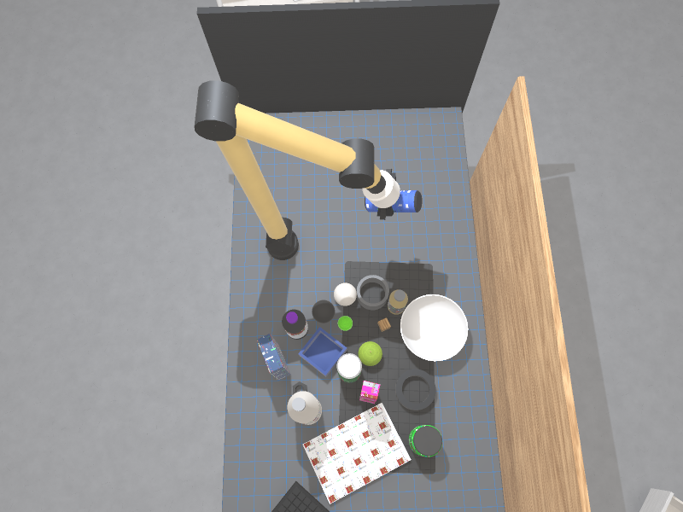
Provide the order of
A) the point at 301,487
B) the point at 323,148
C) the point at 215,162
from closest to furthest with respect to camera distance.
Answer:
the point at 323,148
the point at 301,487
the point at 215,162

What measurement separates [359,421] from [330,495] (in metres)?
0.20

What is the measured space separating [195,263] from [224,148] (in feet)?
4.91

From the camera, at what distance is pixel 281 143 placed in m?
1.04

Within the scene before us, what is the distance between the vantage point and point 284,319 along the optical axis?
149.1 cm

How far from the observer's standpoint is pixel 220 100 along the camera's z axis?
0.96 meters

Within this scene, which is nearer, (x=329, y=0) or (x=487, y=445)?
(x=487, y=445)

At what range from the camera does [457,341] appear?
155.9 centimetres

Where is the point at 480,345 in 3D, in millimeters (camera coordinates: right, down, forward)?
(397, 255, 1587)

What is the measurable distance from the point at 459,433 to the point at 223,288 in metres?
1.30

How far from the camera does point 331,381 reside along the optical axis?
1562 millimetres

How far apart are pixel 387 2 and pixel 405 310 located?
2.656ft

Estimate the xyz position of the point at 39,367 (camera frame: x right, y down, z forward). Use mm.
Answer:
(-1277, 472, 2349)

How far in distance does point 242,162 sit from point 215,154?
1.60 m

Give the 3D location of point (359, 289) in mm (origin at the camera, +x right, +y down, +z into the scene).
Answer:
(53, 98, 1608)

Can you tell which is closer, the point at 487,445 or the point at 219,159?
the point at 487,445

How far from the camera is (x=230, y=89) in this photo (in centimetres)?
98.4

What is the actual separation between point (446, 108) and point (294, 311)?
0.86 m

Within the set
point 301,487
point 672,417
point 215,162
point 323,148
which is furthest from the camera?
point 215,162

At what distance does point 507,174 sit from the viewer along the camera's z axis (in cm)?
185.6

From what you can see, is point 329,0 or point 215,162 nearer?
point 329,0

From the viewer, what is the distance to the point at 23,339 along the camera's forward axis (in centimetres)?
238.8

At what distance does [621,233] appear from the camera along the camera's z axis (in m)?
2.49
